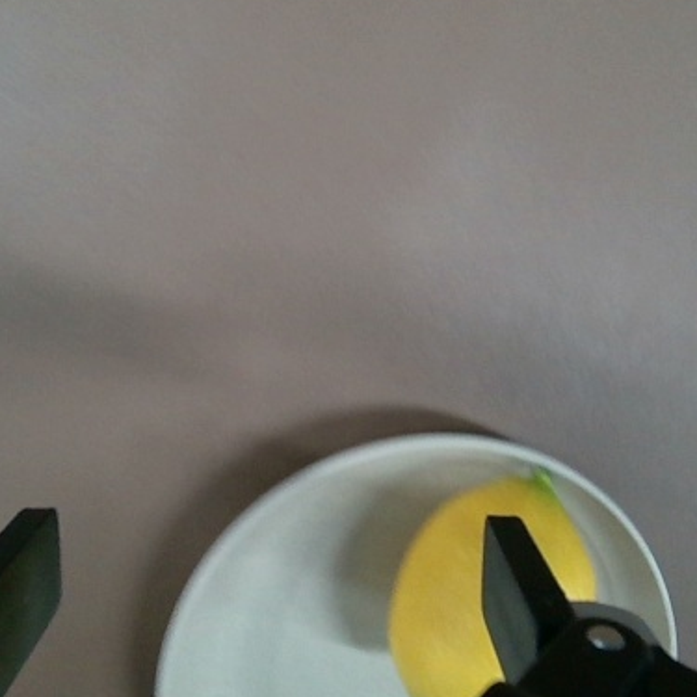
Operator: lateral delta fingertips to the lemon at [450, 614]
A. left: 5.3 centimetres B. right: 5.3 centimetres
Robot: B. right: 5.3 centimetres
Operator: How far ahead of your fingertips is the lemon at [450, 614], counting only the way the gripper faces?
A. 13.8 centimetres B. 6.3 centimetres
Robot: B. 6.3 centimetres
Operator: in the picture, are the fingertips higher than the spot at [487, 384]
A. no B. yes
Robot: A. no
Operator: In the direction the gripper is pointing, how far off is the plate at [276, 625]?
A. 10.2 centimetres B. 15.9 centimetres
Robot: A. 10.2 centimetres
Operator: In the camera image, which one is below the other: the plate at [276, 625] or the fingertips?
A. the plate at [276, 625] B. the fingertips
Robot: A. the plate at [276, 625]
